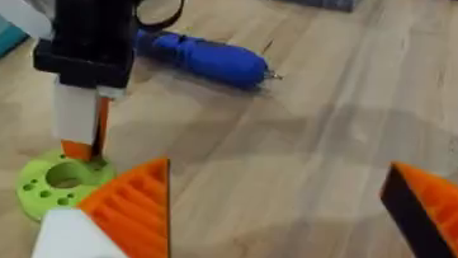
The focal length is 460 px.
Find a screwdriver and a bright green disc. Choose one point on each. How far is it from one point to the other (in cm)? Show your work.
Screwdriver: pixel (227, 64), depth ~ 55.6 cm
Bright green disc: pixel (58, 179), depth ~ 43.3 cm
Gap in the image plane ~ 21.9 cm
Depth gap = 55.6 - 43.3 = 12.3 cm
Total distance = sqrt(gap in the image plane**2 + depth gap**2) = sqrt(21.9**2 + 12.3**2) = 25.1 cm
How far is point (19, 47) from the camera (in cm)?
67.3
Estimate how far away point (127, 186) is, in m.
0.17
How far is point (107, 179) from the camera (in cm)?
40.9
